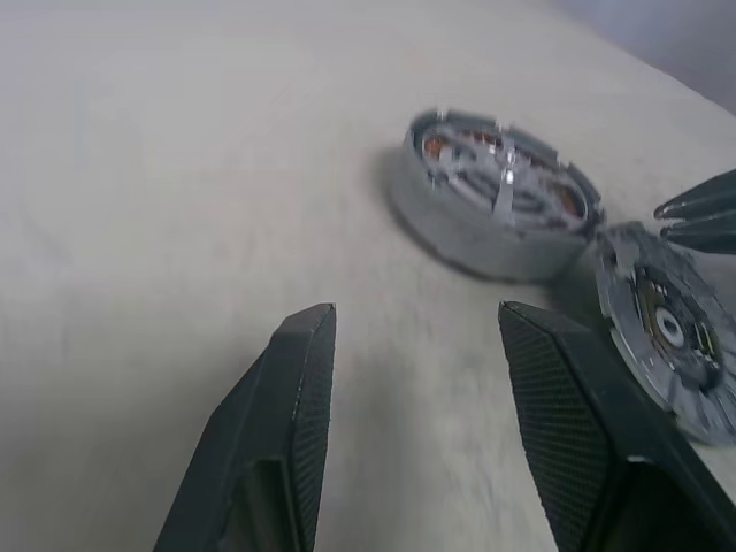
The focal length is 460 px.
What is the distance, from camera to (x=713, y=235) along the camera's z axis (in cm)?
16.8

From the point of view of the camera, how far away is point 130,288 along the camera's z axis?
0.466 feet

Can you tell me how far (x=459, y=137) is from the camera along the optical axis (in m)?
0.23

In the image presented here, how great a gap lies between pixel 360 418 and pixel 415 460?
21mm

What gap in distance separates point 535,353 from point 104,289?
0.12m

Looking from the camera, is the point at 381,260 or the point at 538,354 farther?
the point at 381,260

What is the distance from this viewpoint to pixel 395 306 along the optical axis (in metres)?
0.17

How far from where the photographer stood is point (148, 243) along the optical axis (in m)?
0.16

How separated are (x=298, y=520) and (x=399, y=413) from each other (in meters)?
0.08

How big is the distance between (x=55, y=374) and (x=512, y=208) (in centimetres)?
17.5

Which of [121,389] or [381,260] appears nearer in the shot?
[121,389]

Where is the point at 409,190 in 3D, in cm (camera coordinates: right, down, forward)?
(1.8, -3.8, 19.6)

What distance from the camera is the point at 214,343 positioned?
0.14 m

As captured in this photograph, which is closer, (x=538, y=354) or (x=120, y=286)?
(x=538, y=354)

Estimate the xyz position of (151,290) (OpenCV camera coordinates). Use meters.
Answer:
(-0.069, 0.004, 0.144)

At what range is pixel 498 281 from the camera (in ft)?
0.67

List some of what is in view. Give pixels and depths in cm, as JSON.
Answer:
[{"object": "dark notched lid", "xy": [664, 330], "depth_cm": 17.4}]

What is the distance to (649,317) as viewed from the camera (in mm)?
174
